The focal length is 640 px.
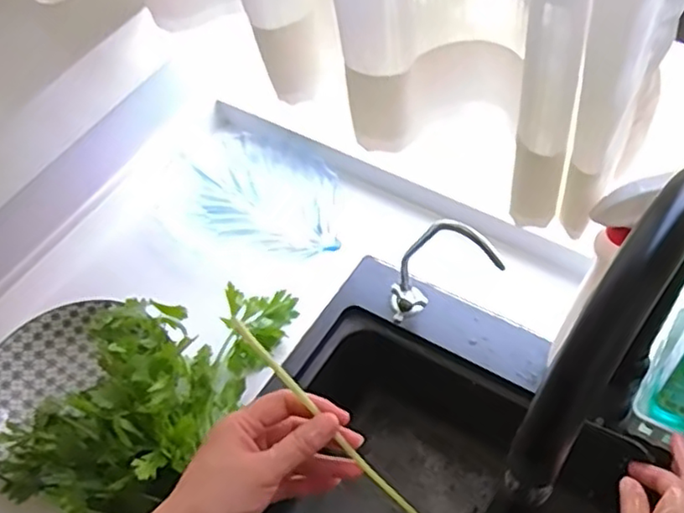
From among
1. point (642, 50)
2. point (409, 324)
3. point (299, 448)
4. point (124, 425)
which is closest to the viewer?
point (642, 50)

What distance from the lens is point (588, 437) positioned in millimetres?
750

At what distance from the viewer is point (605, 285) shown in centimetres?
27.7

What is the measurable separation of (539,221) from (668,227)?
24.5 centimetres

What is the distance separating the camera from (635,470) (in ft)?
1.645

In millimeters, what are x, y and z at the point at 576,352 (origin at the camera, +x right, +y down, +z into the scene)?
(107, 44, 277)

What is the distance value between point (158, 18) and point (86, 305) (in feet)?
1.071

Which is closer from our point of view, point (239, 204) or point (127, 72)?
point (127, 72)

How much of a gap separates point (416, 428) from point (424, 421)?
0.016 meters

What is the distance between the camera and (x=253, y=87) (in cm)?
96.5

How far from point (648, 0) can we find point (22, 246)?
729 millimetres

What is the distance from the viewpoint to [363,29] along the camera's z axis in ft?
1.660

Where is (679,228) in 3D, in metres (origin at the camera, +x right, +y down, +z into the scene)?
(0.156, -0.013, 0.278)

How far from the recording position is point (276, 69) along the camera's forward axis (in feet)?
2.019

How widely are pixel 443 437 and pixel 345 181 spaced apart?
1.272 ft

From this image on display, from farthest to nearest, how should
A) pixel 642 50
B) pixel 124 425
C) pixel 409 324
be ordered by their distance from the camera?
pixel 409 324 > pixel 124 425 > pixel 642 50

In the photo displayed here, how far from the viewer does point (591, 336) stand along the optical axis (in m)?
0.274

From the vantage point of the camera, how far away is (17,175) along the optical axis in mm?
737

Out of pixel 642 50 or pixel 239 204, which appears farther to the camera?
pixel 239 204

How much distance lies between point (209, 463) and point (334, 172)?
508 mm

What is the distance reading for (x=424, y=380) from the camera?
88.7 cm

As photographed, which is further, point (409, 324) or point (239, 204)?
point (239, 204)

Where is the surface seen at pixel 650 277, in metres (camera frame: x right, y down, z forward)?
(0.139, 0.009, 0.271)
